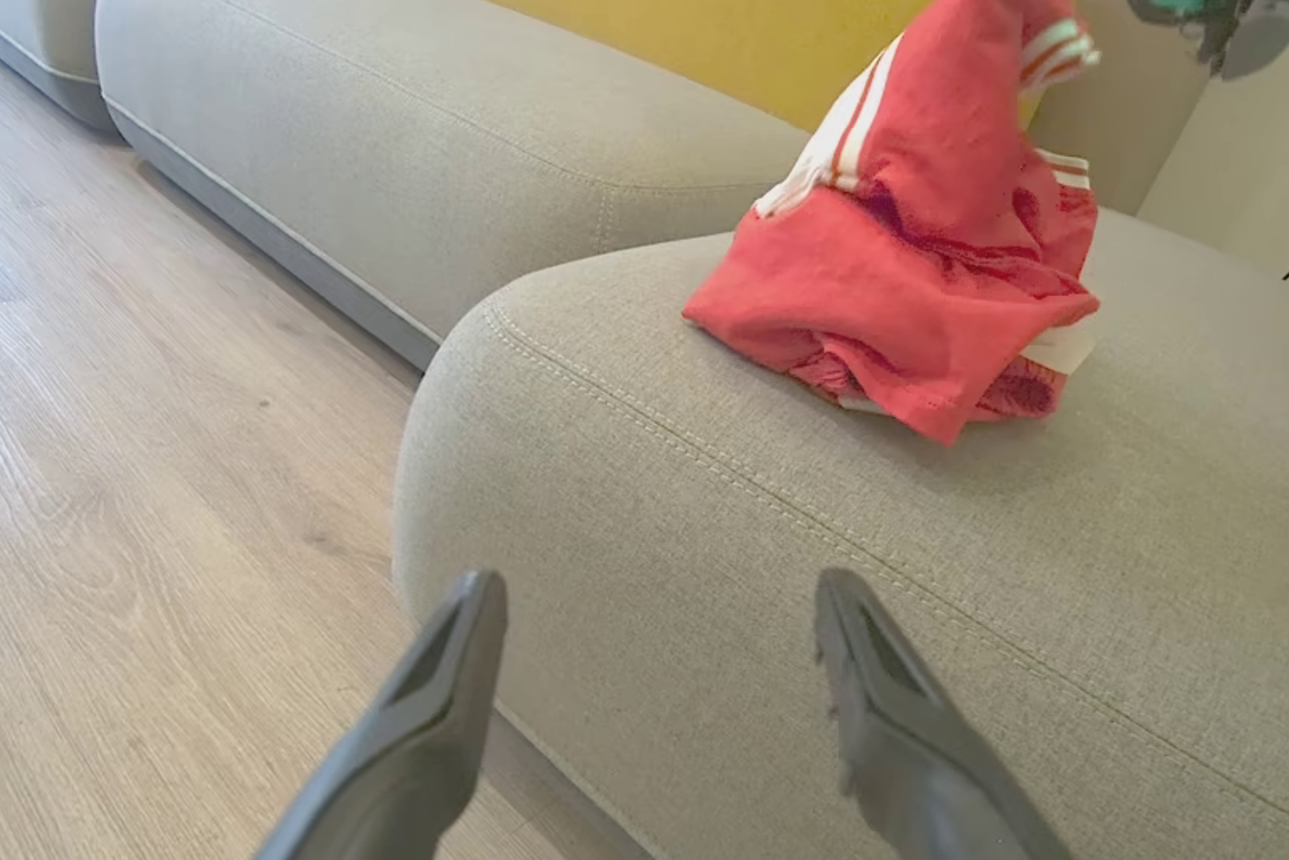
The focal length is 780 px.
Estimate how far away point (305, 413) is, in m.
0.89
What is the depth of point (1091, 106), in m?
1.15
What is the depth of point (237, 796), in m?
0.52
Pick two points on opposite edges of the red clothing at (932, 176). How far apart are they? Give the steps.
Actual size ≈ 13.9 cm
Edge pixels: (832, 109), (1080, 276)
Size in the image = √((1080 - 832)² + (276 - 109)²) = 299 px
